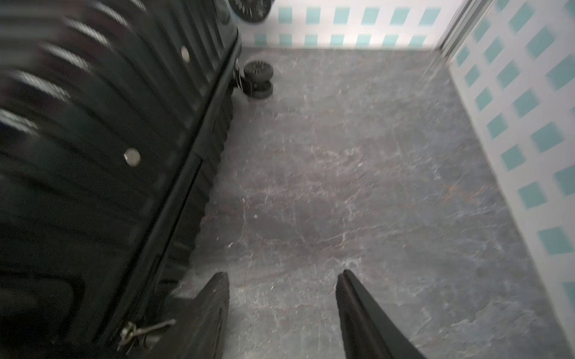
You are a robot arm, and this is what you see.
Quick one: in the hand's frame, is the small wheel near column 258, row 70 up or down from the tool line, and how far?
Up by 3 inches.
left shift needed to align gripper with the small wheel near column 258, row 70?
Yes.
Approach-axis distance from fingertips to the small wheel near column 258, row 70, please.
14 inches.
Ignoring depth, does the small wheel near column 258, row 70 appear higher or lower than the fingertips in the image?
Higher.
